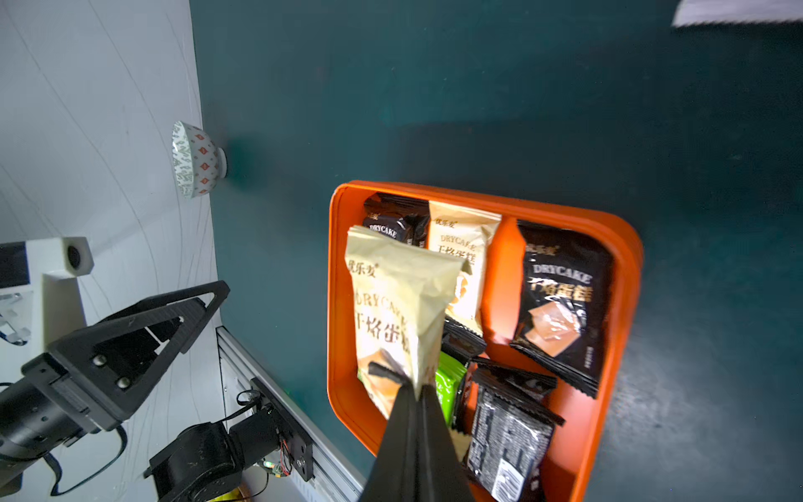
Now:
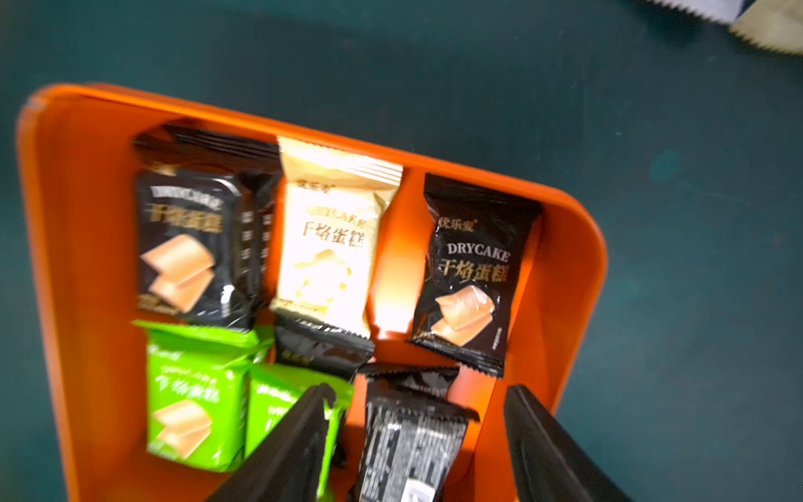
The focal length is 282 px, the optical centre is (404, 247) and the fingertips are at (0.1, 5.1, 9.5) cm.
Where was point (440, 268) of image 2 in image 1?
[528, 284]
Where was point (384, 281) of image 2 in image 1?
[497, 293]
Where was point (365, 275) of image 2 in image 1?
[477, 285]
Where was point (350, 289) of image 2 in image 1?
[467, 294]
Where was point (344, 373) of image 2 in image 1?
[462, 358]
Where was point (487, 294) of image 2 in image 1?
[571, 311]
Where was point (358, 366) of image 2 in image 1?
[472, 356]
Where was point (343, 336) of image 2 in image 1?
[464, 331]
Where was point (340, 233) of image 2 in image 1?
[460, 253]
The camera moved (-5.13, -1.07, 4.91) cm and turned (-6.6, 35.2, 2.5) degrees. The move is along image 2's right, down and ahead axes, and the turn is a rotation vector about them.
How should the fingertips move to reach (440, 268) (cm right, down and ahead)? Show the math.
In image 1: (528, 284)
Lens distortion: small
Without the rotation = (528, 284) rotated by (6.6, -35.2, -2.5) degrees = (347, 248)
Disparity in x = 347 - 440 = -93 px
Pixels from centre = 347 - 404 = -57 px
Depth = (focal length * move right - pixels from centre * move ahead) / disparity = (282 * (-5.13) - (-57) * 4.91) / (-93) = (-1446.66 - (-279.87)) / (-93) = -1166.79 / (-93) = 12.5 cm
Right of the camera = (x - centre x) * depth / focal length = (440 - 404) * 12.5 / 282 = 1.6 cm
Down from the camera = (y - centre y) * depth / focal length = (268 - 247) * 12.5 / 282 = 0.9 cm
Offset = (right, down, depth) - fingertips = (1.6, 0.9, 12.5) - (0.1, 5.1, 9.5) = (1.5, -4.2, 3.0) cm
Would closing now pinch that exact spot? no
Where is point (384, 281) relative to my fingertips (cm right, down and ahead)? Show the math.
In image 1: (497, 293)
Lens distortion: small
Without the rotation = (497, 293) rotated by (6.6, -35.2, -2.5) degrees = (319, 259)
Disparity in x = 319 - 384 = -65 px
Pixels from centre = 319 - 404 = -85 px
Depth = (focal length * move right - pixels from centre * move ahead) / disparity = (282 * (-5.13) - (-85) * 4.91) / (-65) = (-1446.66 - (-417.35)) / (-65) = -1029.31 / (-65) = 15.8 cm
Right of the camera = (x - centre x) * depth / focal length = (384 - 404) * 15.8 / 282 = -1.1 cm
Down from the camera = (y - centre y) * depth / focal length = (281 - 247) * 15.8 / 282 = 1.9 cm
Offset = (right, down, depth) - fingertips = (-1.1, 1.9, 15.8) - (0.1, 5.1, 9.5) = (-1.2, -3.2, 6.3) cm
Would closing now pinch that exact spot? no
